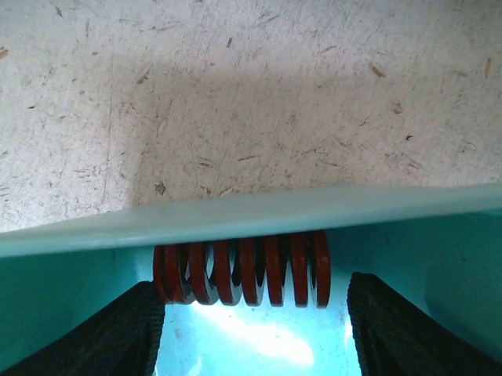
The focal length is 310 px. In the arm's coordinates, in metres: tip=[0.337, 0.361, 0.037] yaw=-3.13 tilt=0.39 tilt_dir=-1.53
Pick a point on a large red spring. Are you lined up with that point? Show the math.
Large red spring: pixel (243, 262)
Going straight down, the gripper lands at: (251, 291)
Error right in the image ≈ -0.002 m
Error up in the image ≈ 0.012 m
Image right, in the arm's axes = (cos(yaw), sin(yaw)) = (cos(-3.13), sin(-3.13)) = (-1.000, -0.012)
Image up, in the arm's axes = (-sin(yaw), cos(yaw)) = (0.012, -1.000)
Move = error right × image right + error up × image up = -0.002 × (-1.000, -0.012) + 0.012 × (0.012, -1.000) = (0.002, -0.012) m
Goal = tip + move = (0.337, 0.361) + (0.002, -0.012) = (0.339, 0.349) m
Length of the move = √(0.002² + (-0.012)²) = 0.012 m
Lined up (within 0.02 m)? 0.012 < 0.02, so yes
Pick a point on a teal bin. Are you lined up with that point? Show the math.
Teal bin: pixel (208, 341)
Going straight down, the gripper lands at: (251, 291)
Error right in the image ≈ -0.018 m
Error up in the image ≈ -0.030 m
Image right, in the arm's axes = (cos(yaw), sin(yaw)) = (cos(-3.13), sin(-3.13)) = (-1.000, -0.012)
Image up, in the arm's axes = (-sin(yaw), cos(yaw)) = (0.012, -1.000)
Move = error right × image right + error up × image up = -0.018 × (-1.000, -0.012) + (-0.030) × (0.012, -1.000) = (0.018, 0.030) m
Goal = tip + move = (0.337, 0.361) + (0.018, 0.030) = (0.355, 0.391) m
Length of the move = √(0.018² + 0.030²) = 0.035 m
Lined up (within 0.02 m)? 0.035 ≥ 0.02, so no
